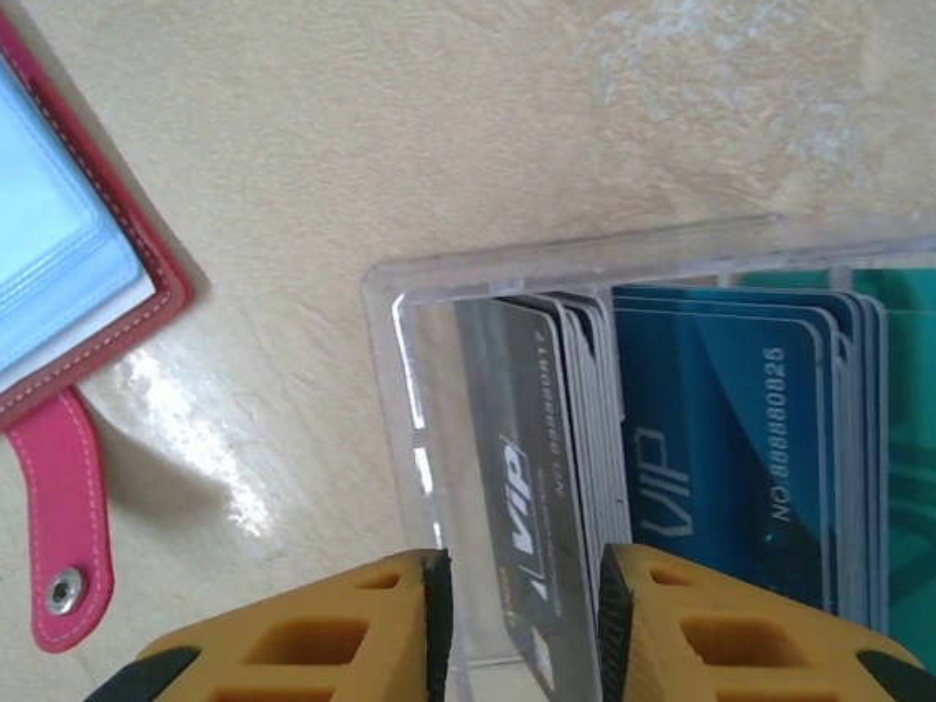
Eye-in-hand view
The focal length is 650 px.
How far is the cards at column 724, row 445 displaced vertically from the end effector's aim, in the end effector frame? [centimeters] Just the number. Use signs: + is down.

-1.1

Checking alignment with the cards at column 724, row 445: does the arm go left or right?

right

Fingertip proximity: the box at column 391, row 290 or the strap at column 63, row 510?

box

Tool frame: the grey card at column 534, row 427's up/down offset from the tool axis? [centimeters] Just the number. Positive means down.

-1.1

Tell me whether the jaws would still fall short of the cards at column 724, row 445 once pushed 3 cm along their axis.

no

Robot self-check: advance 4 cm in gripper direction; still short of the grey card at column 534, row 427?

no

